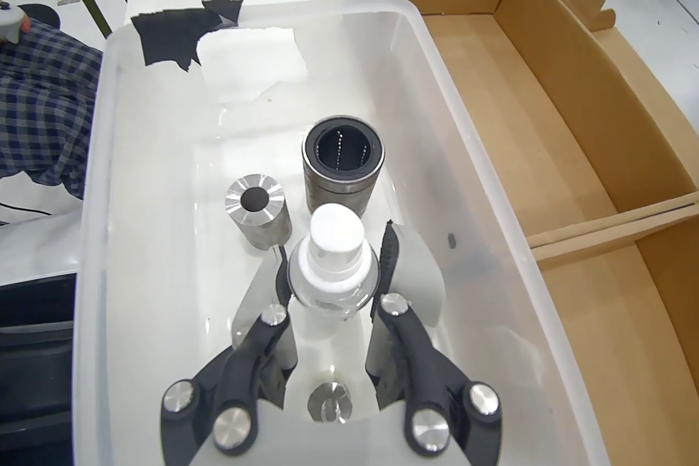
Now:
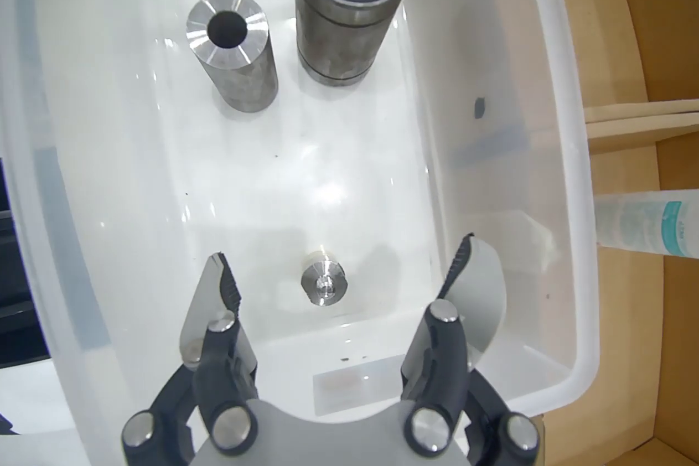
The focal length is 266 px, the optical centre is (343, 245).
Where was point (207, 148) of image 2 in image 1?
[231, 281]
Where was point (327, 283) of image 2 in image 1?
[333, 405]
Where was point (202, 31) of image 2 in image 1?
[237, 202]
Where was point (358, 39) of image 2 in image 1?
[351, 200]
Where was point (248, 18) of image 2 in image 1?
[269, 190]
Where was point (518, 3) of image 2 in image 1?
[463, 170]
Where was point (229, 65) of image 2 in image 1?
[255, 223]
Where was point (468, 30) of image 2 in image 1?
[433, 185]
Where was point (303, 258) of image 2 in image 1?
[312, 377]
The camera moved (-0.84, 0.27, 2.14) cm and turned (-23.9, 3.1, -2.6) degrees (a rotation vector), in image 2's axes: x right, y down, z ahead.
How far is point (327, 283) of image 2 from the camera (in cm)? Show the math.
Same point in image 1: (333, 405)
Lens distortion: small
With the camera's turn undone = (333, 405) rotated by (23.9, -3.1, 2.6) degrees = (317, 278)
Disparity in x = 317 - 327 = -10 px
Pixels from centre = 317 - 343 = -26 px
Depth = (focal length * move right - pixels from centre * move ahead) / disparity = (266 * (-0.84) - (-26) * 2.14) / (-10) = (-223.44 - (-55.64)) / (-10) = -167.8 / (-10) = 16.8 cm
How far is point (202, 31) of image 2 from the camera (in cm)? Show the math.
Same point in image 1: (237, 202)
Lens distortion: too large to triangulate
Depth ≈ 11.5 cm
